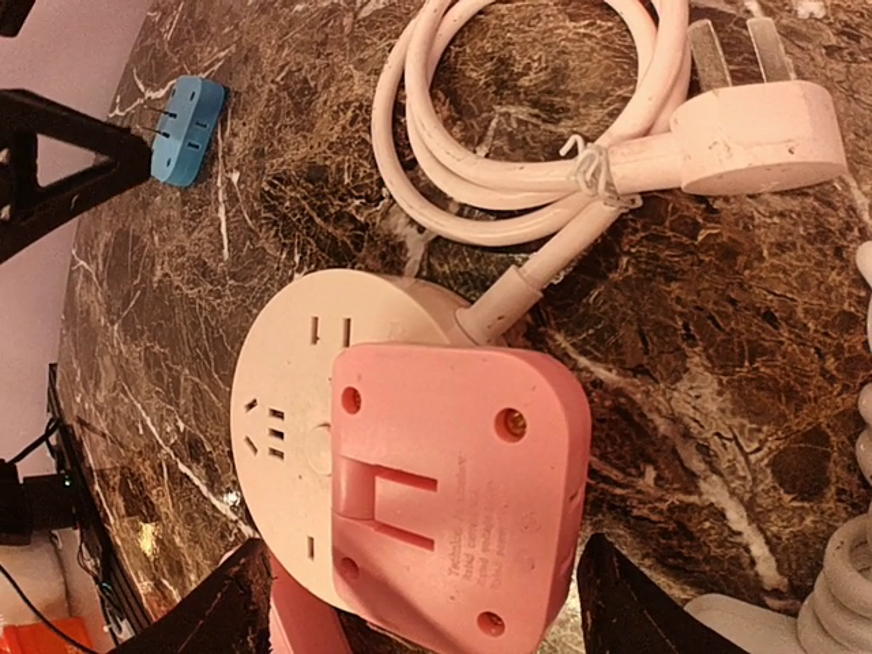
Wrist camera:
The gripper backs away from the white plug at (x=765, y=136) by moving to the left.
Measured along the camera's axes, the move that sends the blue plug at (x=185, y=126) to where the white plug at (x=765, y=136) is comes to 7.4in right, 3.1in down and 6.2in back.
